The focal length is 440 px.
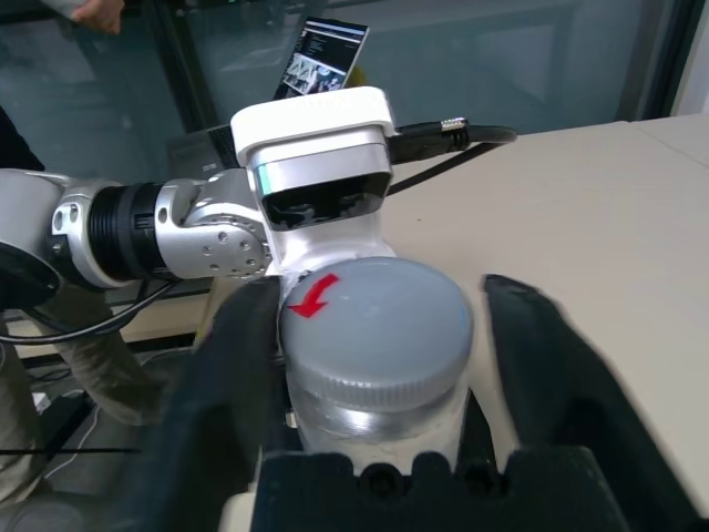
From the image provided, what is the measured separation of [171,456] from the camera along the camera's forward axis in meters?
0.066

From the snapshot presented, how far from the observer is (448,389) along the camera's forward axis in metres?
0.106

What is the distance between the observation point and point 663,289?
36.9 centimetres

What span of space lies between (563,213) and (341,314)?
1.502 feet

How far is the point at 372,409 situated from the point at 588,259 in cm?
39.1

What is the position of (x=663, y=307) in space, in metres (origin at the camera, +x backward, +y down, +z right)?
(-0.352, 0.033, 0.257)

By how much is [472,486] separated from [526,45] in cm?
135.5

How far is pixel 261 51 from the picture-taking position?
1.152 metres

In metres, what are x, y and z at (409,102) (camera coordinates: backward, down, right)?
(-1.256, -0.474, 0.178)

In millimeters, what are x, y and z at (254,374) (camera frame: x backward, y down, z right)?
(-88, 22, -19)

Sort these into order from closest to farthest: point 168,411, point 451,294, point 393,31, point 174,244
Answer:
point 168,411
point 451,294
point 174,244
point 393,31

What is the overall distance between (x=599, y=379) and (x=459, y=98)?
4.268 feet

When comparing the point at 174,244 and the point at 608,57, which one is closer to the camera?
the point at 174,244

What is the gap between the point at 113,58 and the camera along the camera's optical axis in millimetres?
1131

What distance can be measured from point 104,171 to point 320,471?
58.42 inches

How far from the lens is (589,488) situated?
5.7 centimetres

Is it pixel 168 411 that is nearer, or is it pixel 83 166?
pixel 168 411

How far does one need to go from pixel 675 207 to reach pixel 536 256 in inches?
7.33

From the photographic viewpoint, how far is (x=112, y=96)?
1189 millimetres

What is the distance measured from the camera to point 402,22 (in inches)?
44.40

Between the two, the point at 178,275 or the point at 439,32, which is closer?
the point at 178,275

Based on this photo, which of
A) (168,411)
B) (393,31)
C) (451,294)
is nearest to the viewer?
(168,411)

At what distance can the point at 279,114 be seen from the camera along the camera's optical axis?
5.30 inches
